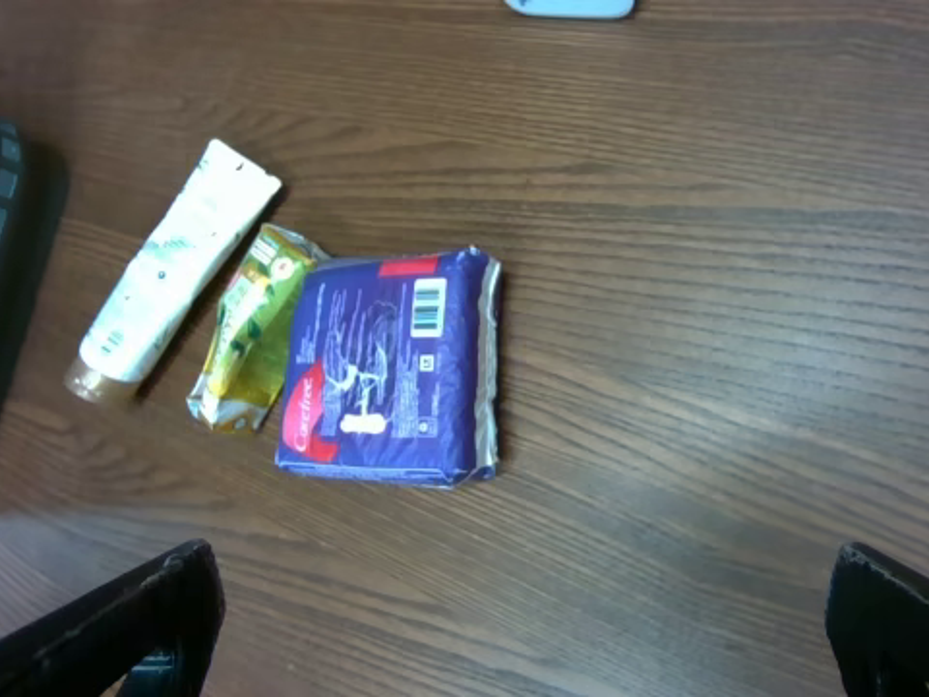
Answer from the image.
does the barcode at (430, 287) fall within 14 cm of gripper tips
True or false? False.
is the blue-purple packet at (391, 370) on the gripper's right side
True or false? False.
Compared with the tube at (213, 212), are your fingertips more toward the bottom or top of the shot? Bottom.
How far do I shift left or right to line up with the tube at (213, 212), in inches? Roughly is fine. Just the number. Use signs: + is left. 9
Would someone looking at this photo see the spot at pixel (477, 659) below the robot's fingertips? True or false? True.
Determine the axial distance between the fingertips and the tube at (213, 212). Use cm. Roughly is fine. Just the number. 37
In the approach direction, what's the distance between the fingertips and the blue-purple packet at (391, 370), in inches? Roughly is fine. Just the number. 9
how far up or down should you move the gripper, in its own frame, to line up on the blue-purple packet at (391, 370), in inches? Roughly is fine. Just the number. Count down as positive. 3
